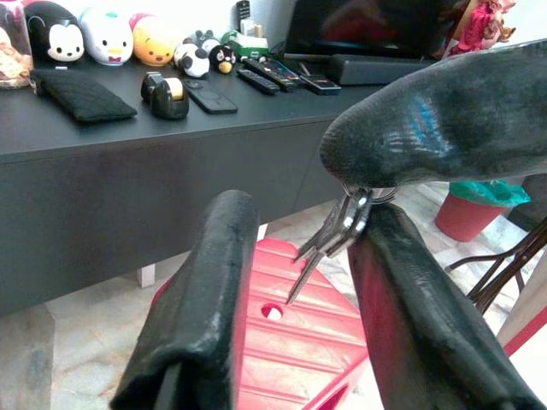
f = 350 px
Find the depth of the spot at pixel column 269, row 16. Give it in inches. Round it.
About 42 in.
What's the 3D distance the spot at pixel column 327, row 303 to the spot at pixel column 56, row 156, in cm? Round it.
About 46 cm.
